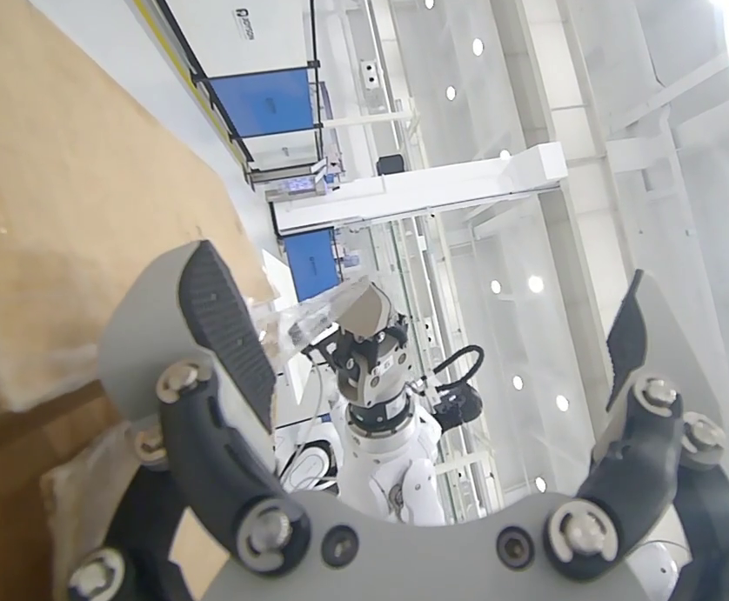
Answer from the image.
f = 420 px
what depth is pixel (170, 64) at 10.4 feet
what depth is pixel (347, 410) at 1.4 feet
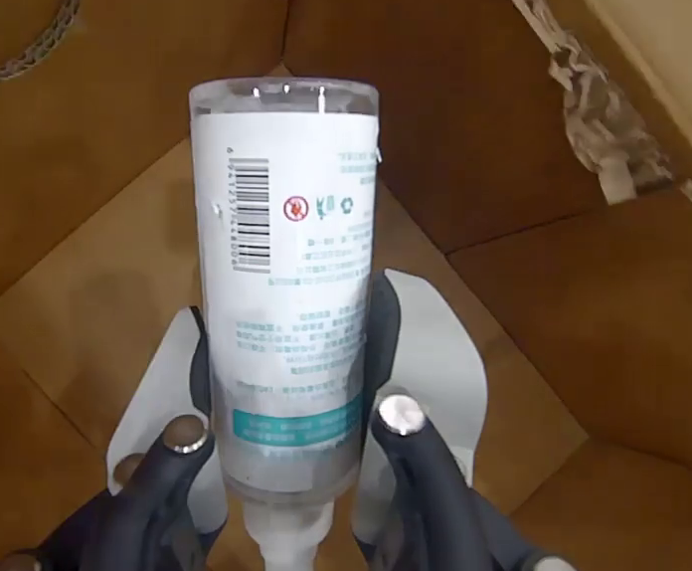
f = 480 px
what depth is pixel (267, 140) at 0.3 feet
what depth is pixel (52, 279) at 0.8 feet
